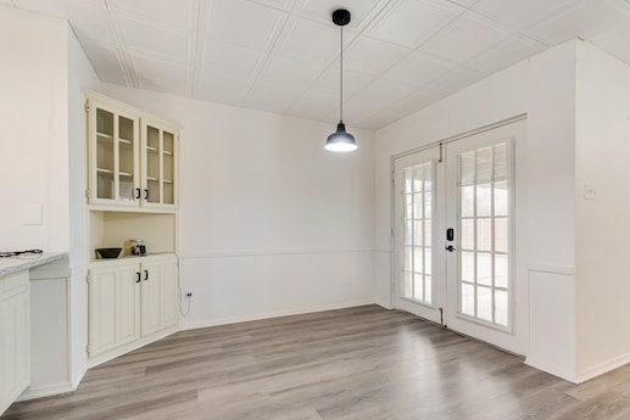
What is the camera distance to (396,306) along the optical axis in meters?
4.68

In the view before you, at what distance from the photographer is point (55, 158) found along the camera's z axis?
8.57 feet

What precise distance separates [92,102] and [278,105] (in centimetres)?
197

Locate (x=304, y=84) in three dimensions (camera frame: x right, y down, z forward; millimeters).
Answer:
(-100, -1378, 3641)

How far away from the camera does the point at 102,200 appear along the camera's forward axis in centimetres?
318

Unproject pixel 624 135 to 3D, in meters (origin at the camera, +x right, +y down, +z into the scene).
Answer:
(2.85, -0.68, 2.75)

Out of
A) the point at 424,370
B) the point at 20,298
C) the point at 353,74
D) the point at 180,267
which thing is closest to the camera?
the point at 20,298

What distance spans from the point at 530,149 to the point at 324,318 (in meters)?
3.13

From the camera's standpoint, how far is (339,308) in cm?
479

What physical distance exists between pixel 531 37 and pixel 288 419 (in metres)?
3.43

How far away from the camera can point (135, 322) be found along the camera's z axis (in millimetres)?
3398

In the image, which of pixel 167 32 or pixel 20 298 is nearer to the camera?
pixel 20 298

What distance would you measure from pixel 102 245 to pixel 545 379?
4459 mm

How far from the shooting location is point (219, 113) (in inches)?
170

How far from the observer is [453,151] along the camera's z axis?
3.72m

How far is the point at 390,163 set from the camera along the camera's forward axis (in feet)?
15.9

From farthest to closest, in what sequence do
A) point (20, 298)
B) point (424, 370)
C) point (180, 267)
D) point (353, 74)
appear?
point (180, 267), point (353, 74), point (424, 370), point (20, 298)

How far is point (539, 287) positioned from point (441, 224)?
1.37 metres

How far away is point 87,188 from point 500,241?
12.9ft

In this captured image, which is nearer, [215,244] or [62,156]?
[62,156]

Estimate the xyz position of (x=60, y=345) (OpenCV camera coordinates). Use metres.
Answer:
(-1.92, 1.03, 2.57)

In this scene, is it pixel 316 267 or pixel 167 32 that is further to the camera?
pixel 316 267

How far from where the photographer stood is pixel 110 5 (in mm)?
2488
